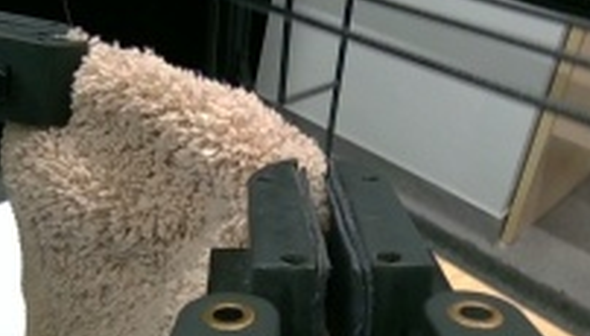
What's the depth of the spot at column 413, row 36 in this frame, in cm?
It's roughly 162.2 cm from the lens.

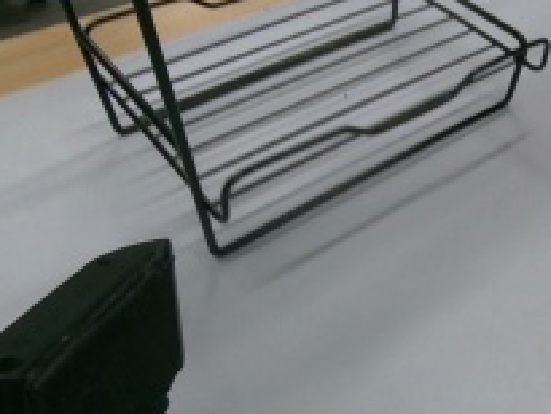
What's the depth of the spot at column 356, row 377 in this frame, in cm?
It's roughly 22.5 cm from the lens.

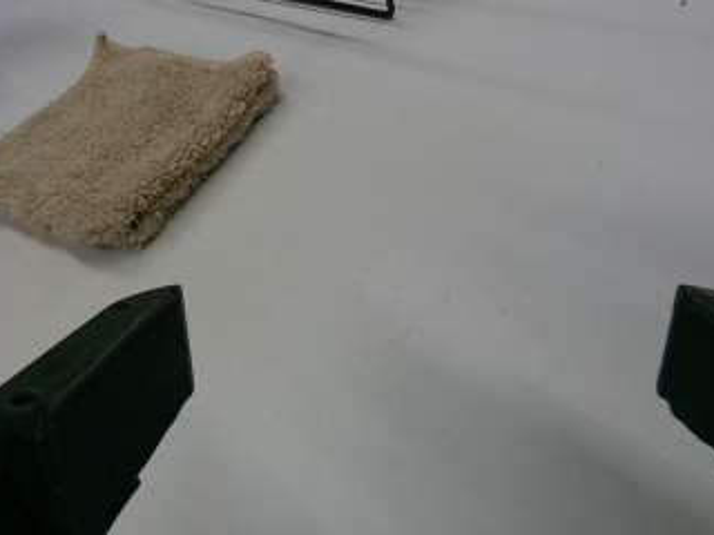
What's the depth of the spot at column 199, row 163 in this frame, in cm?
It's roughly 22.3 cm from the lens.

